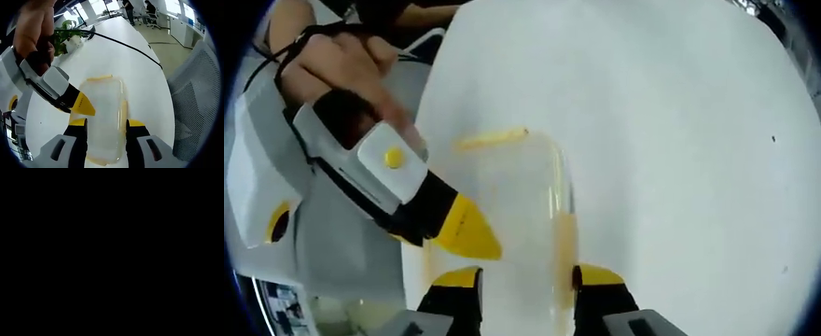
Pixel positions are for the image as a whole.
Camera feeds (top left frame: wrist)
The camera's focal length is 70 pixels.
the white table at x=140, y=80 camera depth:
212 mm.
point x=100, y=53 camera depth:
356 mm.
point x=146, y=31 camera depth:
1855 mm.
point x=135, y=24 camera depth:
2418 mm.
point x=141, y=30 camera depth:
1952 mm.
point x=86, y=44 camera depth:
513 mm.
